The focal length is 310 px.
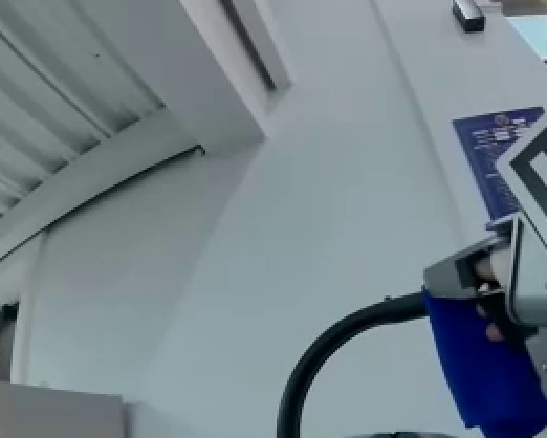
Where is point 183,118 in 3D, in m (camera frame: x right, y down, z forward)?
(-0.302, -0.330, 1.105)

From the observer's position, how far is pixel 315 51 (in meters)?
1.351

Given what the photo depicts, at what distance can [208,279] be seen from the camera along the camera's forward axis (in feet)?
3.167

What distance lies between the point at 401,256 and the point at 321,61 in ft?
3.076

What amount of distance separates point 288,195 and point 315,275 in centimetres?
28.2

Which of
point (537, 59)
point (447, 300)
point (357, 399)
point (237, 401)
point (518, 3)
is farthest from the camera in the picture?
point (518, 3)

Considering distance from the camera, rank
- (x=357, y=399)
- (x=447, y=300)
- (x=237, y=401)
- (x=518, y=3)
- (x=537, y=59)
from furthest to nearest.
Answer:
(x=518, y=3) > (x=537, y=59) > (x=237, y=401) > (x=357, y=399) > (x=447, y=300)

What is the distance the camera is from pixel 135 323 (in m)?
1.031

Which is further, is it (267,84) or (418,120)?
(267,84)

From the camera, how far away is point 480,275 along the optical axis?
6.14 inches

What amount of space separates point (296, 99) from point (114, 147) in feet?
2.630

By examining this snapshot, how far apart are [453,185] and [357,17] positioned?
3.573ft

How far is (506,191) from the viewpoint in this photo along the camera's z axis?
0.654m

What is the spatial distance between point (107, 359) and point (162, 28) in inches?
39.03

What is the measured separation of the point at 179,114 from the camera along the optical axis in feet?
3.573

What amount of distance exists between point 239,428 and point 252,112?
937 millimetres

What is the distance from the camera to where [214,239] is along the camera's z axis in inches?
40.53

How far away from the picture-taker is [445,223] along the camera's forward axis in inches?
27.90

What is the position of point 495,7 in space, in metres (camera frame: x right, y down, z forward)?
(0.869, -1.011, 1.088)

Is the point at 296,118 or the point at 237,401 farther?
the point at 296,118

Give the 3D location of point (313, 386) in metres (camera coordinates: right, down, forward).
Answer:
(0.073, 0.384, 0.671)

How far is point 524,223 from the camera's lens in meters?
0.112
